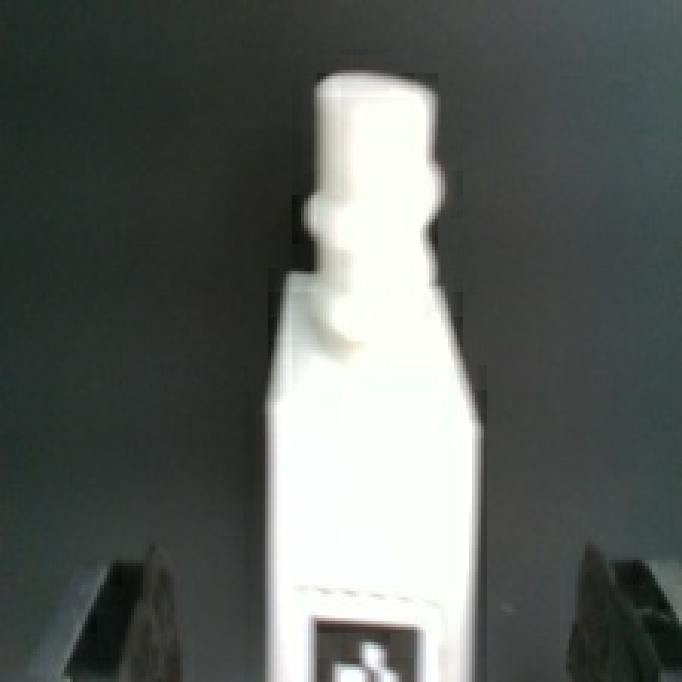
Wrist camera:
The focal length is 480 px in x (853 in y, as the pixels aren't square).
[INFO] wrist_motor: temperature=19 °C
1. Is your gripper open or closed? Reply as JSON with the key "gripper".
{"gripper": "open"}
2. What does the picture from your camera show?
A white, blocky part with a rounded, ridged peg at its top and a black-and-white square marker near its bottom lies on a dark surface, with gripper fingers at the lower corners.
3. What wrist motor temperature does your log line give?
The log line gives a wrist motor temperature of 19 °C.
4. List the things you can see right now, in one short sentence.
I can see a white part with a peg end, a black-and-white marker on it, two gripper fingers and a dark surface.
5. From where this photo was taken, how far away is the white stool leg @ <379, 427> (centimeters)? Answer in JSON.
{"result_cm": 8.6}
